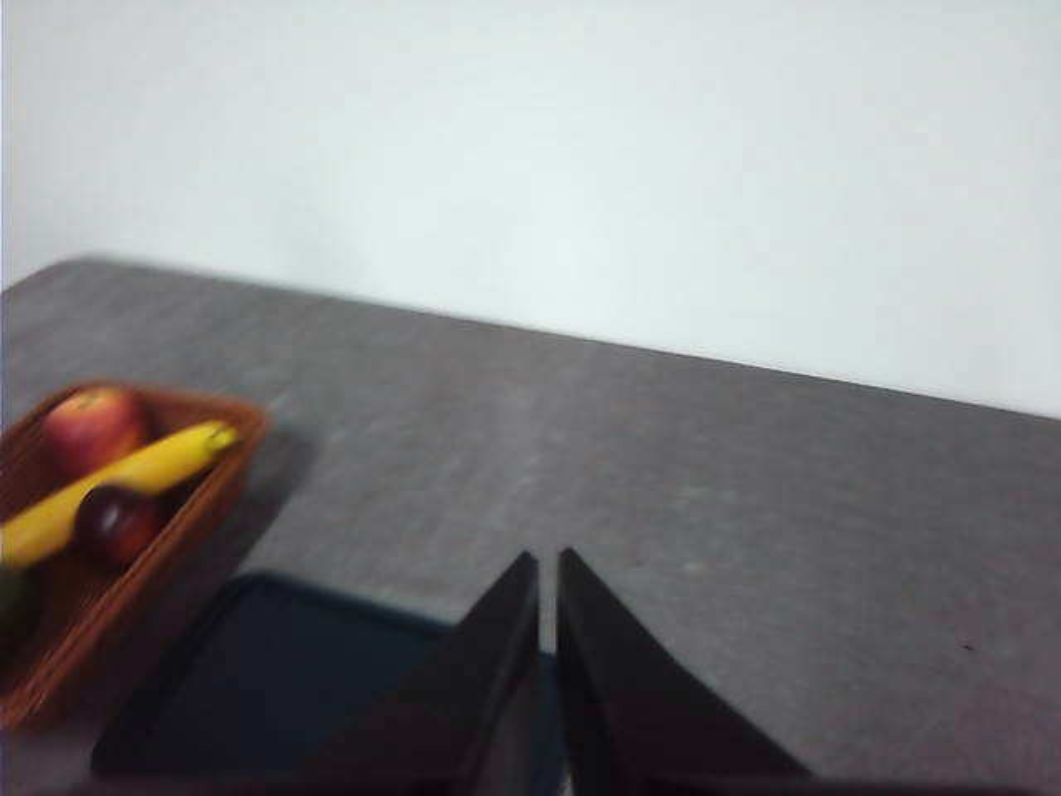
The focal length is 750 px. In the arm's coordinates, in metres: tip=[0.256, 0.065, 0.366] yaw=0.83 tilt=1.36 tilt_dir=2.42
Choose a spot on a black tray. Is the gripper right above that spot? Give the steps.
Black tray: pixel (284, 665)
Spot straight below the gripper: below the picture
Error right in the picture ≈ -0.185 m
Error up in the picture ≈ 0.226 m
Picture right, in the arm's axes = (cos(yaw), sin(yaw)) = (cos(0.83), sin(0.83)) = (0.675, 0.738)
Picture up, in the arm's axes = (-sin(yaw), cos(yaw)) = (-0.738, 0.675)
Move = error right × picture right + error up × picture up = -0.185 × (0.675, 0.738) + 0.226 × (-0.738, 0.675) = (-0.292, 0.016) m
Target = tip + move = (0.256, 0.065) + (-0.292, 0.016) = (-0.036, 0.081) m
Distance to move = √((-0.292)² + 0.016²) = 0.292 m
Lined up (within 0.02 m)? 0.292 ≥ 0.02, so no
